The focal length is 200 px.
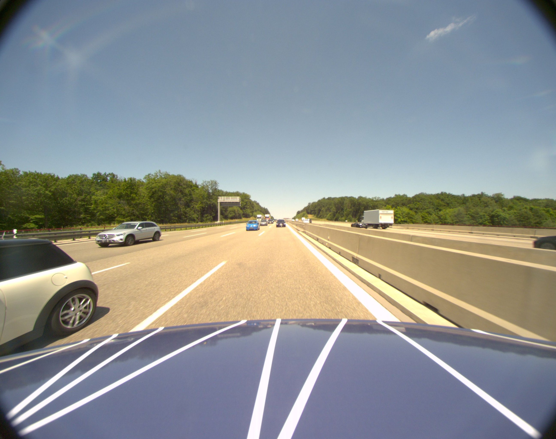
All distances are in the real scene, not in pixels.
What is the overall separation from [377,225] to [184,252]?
33.4 m

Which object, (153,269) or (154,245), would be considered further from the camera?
(154,245)

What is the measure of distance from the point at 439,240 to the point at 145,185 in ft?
306

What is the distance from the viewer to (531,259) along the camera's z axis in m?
8.86

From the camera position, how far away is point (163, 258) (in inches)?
350

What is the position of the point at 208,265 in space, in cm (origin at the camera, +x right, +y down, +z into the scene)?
(-262, 163, 728)

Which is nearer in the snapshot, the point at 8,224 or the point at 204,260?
the point at 204,260

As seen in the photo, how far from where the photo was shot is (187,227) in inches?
1415

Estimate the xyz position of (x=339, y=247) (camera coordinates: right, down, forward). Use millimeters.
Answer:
(2382, 1005, 7731)

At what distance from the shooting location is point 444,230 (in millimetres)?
28318

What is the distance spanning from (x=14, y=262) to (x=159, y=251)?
29.9 feet

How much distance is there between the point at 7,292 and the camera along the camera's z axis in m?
2.21

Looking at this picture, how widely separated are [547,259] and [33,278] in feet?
55.8

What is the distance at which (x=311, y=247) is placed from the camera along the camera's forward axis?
10.9 metres

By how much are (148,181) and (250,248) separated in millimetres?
82591

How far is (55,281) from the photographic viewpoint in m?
2.65

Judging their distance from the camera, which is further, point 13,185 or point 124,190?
point 124,190

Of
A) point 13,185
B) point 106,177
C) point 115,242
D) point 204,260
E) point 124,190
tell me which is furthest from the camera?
point 106,177

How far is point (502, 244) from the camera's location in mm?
14712

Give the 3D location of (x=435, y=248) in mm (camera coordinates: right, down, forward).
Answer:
(4303, 746, 5356)

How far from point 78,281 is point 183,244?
11.4 meters

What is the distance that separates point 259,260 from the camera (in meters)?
7.81

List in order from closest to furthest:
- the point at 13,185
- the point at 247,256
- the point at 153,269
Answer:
1. the point at 153,269
2. the point at 247,256
3. the point at 13,185
